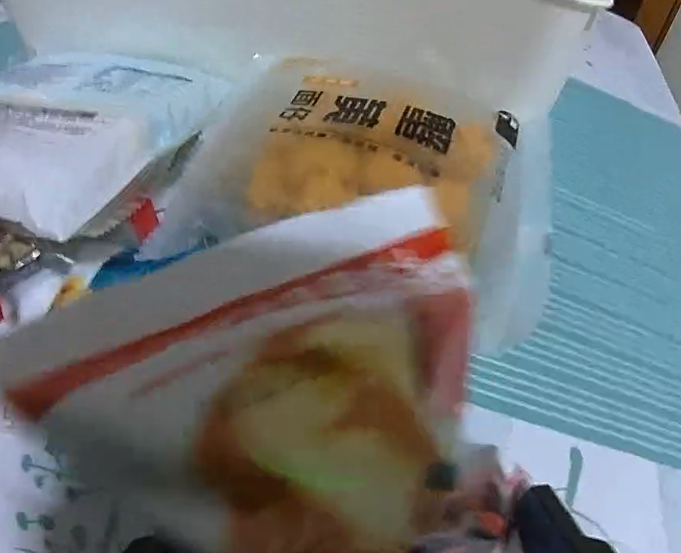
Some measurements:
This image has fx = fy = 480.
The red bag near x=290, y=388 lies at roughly 8.1 cm from the camera.
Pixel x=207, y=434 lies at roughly 7.7 cm from the camera.
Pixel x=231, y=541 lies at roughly 7.6 cm from the camera.
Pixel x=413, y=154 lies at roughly 13.3 cm from the camera.
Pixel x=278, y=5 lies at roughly 16.9 cm from the camera.
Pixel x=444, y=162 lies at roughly 13.3 cm from the camera.
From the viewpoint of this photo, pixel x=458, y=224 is 12.6 cm away.
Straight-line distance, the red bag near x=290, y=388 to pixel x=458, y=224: 6.9 cm.
